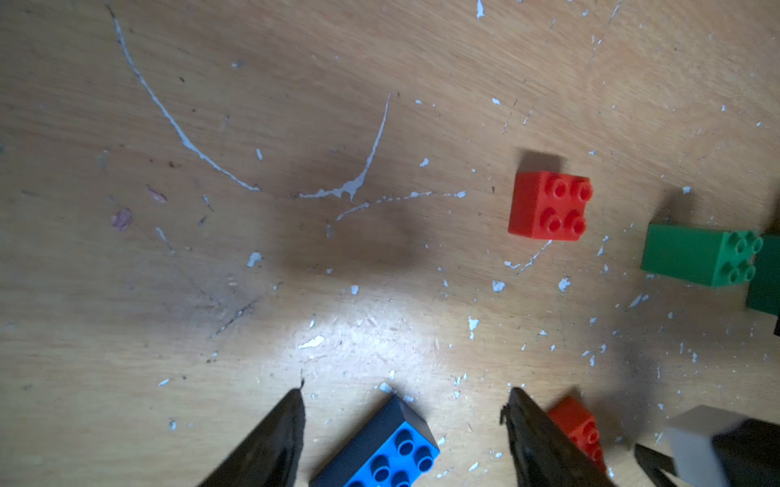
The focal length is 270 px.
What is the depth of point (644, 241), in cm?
19.5
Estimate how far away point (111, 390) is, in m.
0.112
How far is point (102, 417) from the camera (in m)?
0.113
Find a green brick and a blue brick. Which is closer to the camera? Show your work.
Green brick: pixel (708, 257), depth ≈ 16.3 cm
Blue brick: pixel (391, 452), depth ≈ 13.8 cm
Depths: 13.8 < 16.3
Closer: blue brick
